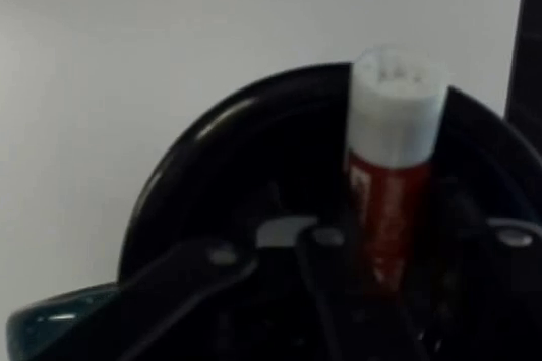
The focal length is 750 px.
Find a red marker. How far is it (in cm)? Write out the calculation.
Location: (400, 82)
Edges: (346, 160), (429, 175)
Apparent size = sqrt((429 - 346)^2 + (175 - 160)^2) = 84 px
True size ≈ 1.8 cm
Distance = focal length * true size / apparent size = 750 * 1.8 / 84 = 16.1 cm
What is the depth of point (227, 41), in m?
0.261
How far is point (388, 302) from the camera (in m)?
0.102
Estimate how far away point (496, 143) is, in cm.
17.5
